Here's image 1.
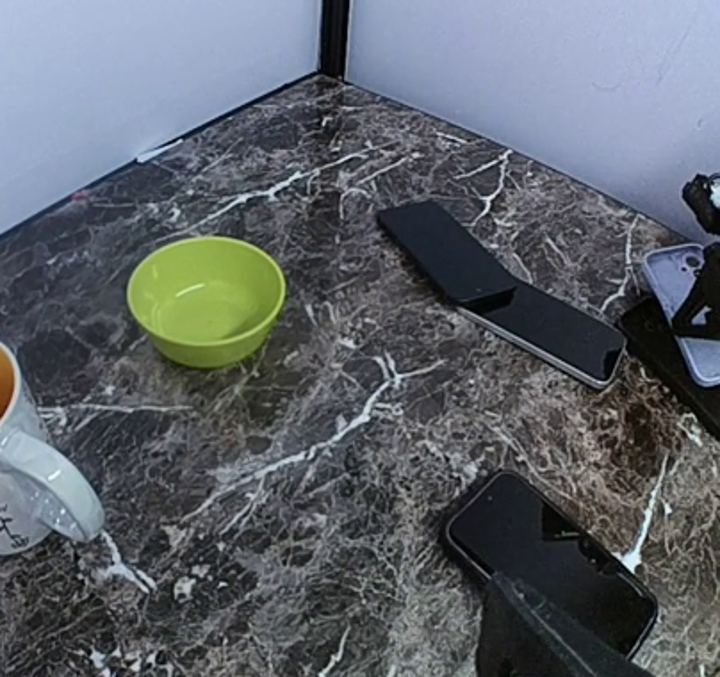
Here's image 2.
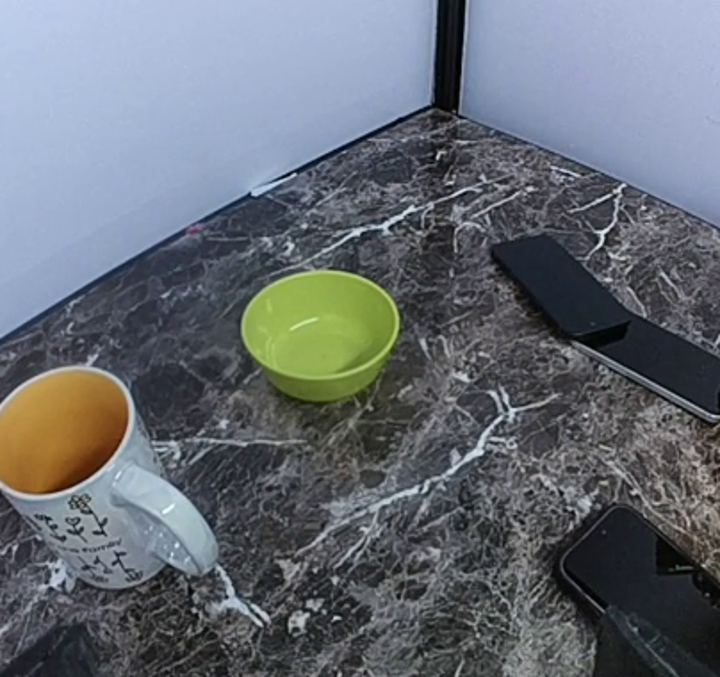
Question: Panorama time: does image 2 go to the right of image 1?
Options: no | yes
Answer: no

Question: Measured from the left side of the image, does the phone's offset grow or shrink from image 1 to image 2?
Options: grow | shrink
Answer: grow

